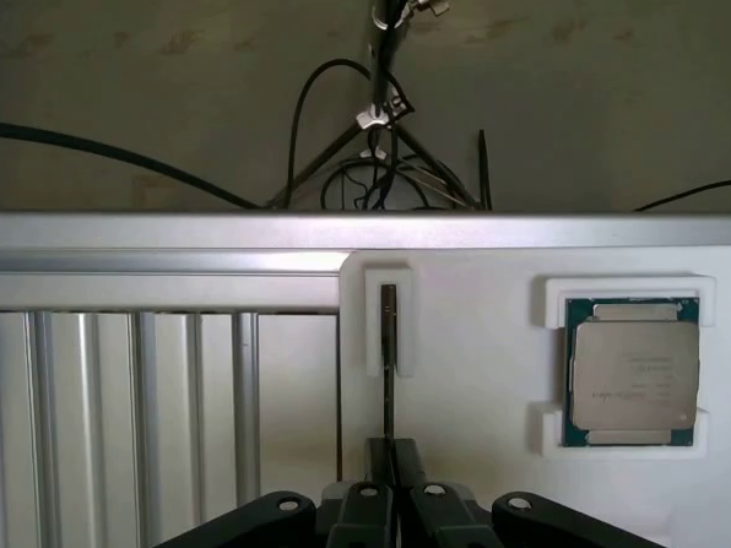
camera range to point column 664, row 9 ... 101.1 cm
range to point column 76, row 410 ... 18.6 cm
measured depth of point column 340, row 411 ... 18.6 cm
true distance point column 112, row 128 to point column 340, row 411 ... 104.2 cm
